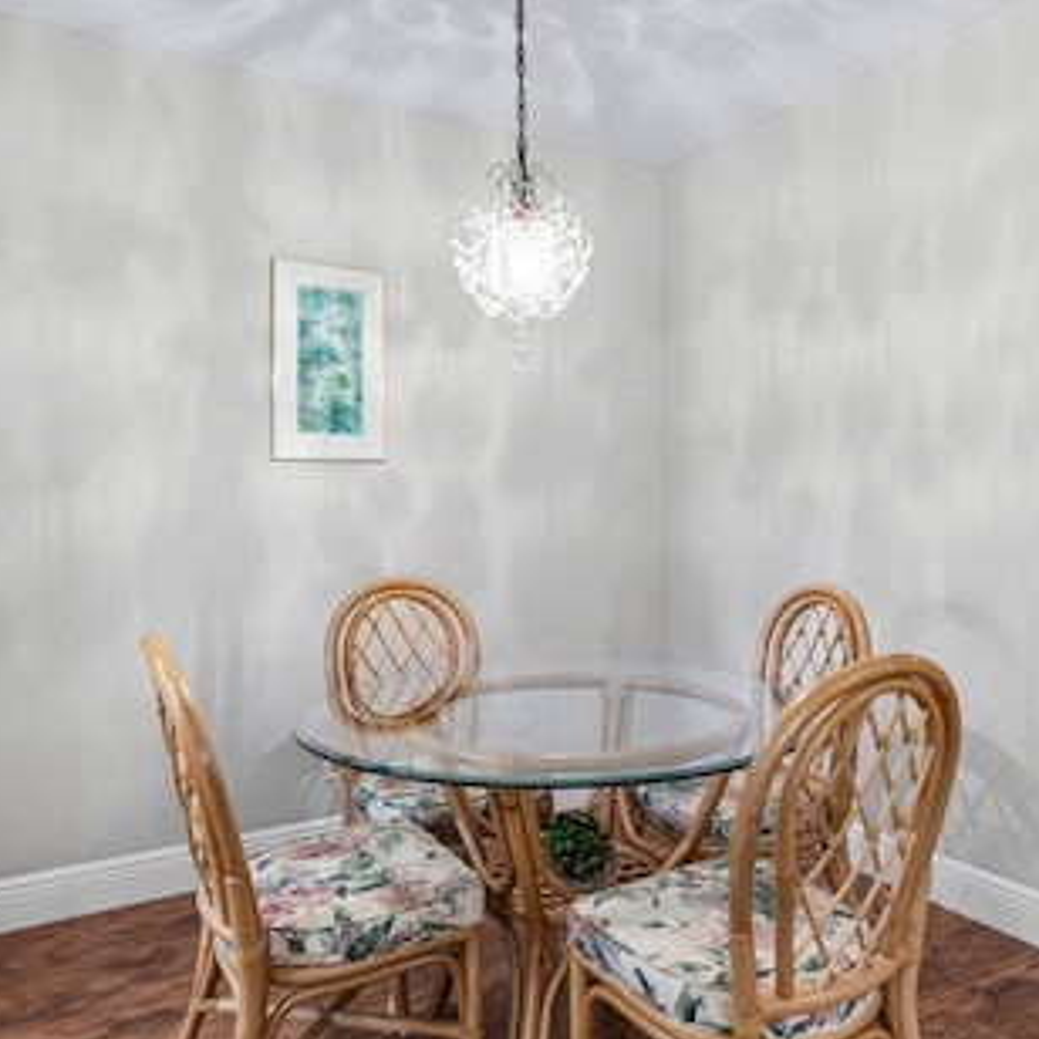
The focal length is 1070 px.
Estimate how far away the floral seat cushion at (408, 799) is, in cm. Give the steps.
Edge pixels: (353, 796), (450, 809)
Actual size: about 23.1 cm
Apparent size = sqrt((450 - 353)^2 + (809 - 796)^2) = 98 px
Depth = focal length * actual size / apparent size = 1070 * 23.1 / 98 = 252.2 cm
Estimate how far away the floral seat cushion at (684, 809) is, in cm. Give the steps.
Edge pixels: (649, 817), (774, 801)
Actual size: about 28.9 cm
Apparent size = sqrt((774 - 649)^2 + (817 - 801)^2) = 126 px
Depth = focal length * actual size / apparent size = 1070 * 28.9 / 126 = 245.4 cm
